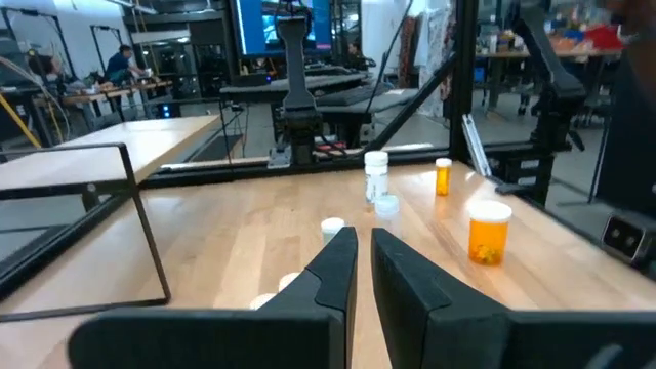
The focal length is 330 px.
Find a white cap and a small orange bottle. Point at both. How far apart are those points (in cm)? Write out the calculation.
White cap: pixel (488, 211), depth: about 38.0 cm
Small orange bottle: pixel (443, 163), depth: about 57.4 cm
Gap in the image plane: about 7.1 cm
Depth gap = 57.4 - 38.0 = 19.4 cm
Distance = sqrt(gap in the image plane^2 + depth gap^2) = sqrt(7.1^2 + 19.4^2) = 20.7 cm
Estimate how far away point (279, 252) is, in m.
0.448
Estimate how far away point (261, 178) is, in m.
0.739
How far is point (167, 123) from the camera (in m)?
0.609
